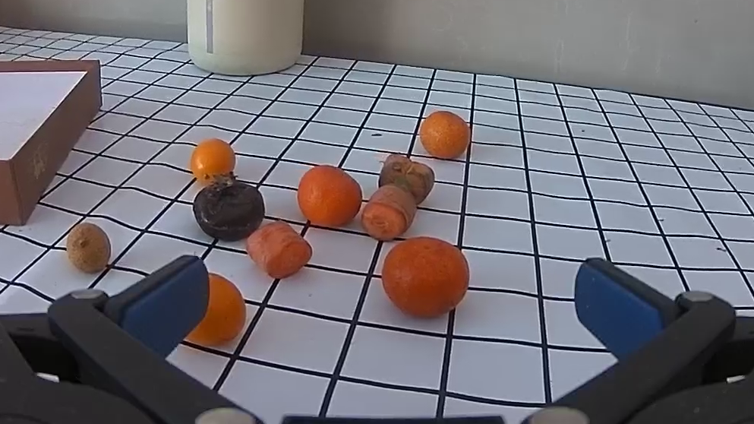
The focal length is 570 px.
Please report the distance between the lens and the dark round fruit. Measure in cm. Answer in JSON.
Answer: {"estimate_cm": 32.5}
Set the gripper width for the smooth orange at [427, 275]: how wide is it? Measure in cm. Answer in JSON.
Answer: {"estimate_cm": 4.3}
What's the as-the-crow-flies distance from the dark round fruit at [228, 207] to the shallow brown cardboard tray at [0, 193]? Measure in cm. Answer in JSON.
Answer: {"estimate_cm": 15.6}
